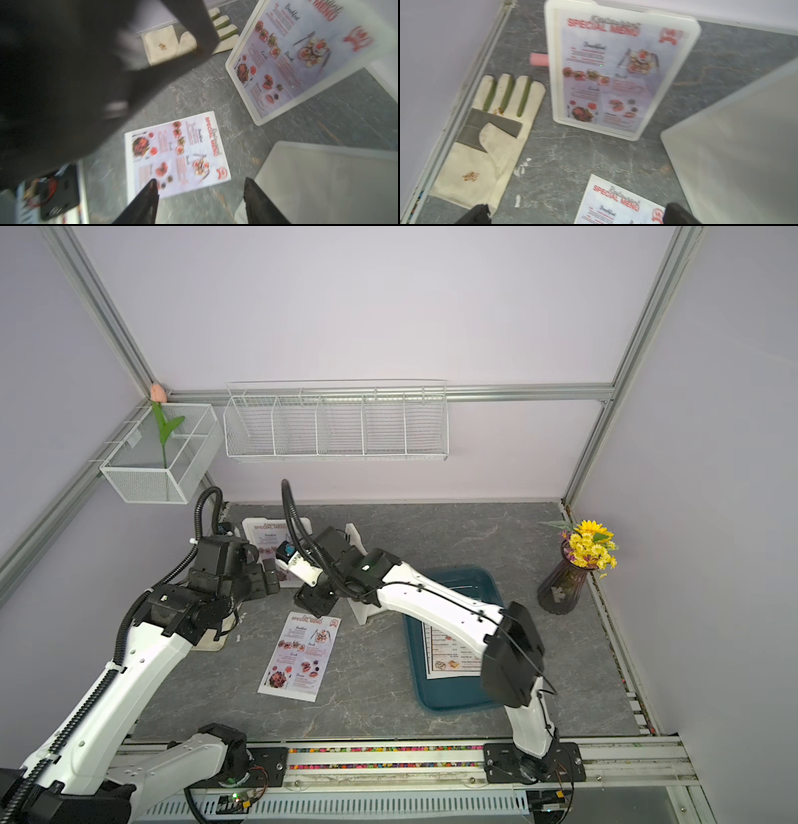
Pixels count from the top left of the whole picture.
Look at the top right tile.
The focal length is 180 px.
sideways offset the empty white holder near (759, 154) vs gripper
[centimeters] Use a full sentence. To line the gripper up with the empty white holder near (759, 154), it needs to move 21.5 cm to the right.
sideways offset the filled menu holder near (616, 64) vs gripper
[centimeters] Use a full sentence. To line the gripper up with the filled menu holder near (616, 64), it needs to move 5.9 cm to the right.
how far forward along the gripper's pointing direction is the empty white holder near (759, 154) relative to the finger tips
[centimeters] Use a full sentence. Depth-wise, along the approach, the empty white holder near (759, 154) lies in front of the fingers by 10.3 cm.
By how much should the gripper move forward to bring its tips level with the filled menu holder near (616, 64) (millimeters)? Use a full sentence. In the pointing direction, the distance still to close between the jaws and the filled menu holder near (616, 64) is 179 mm.
